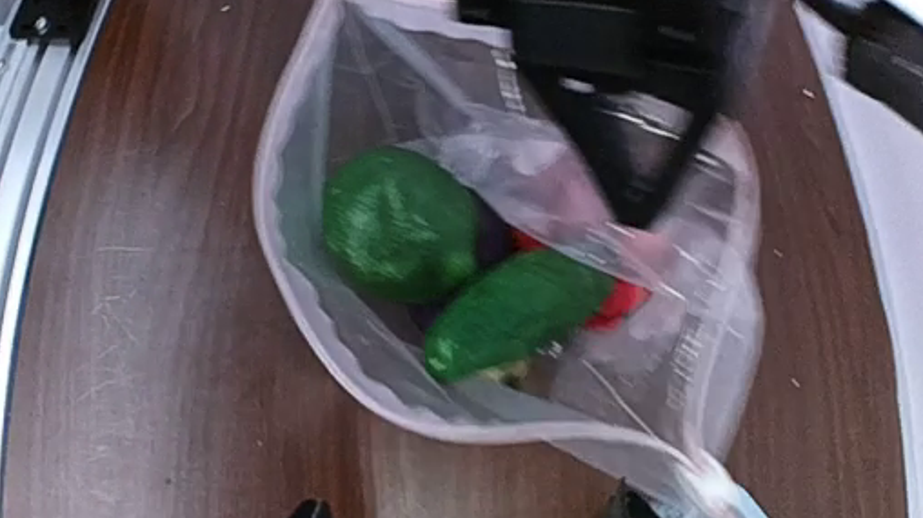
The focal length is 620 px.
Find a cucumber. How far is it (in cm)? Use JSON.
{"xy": [540, 295], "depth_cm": 26.3}
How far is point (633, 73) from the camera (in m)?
0.129
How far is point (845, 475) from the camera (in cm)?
40.5
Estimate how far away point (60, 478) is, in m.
0.289
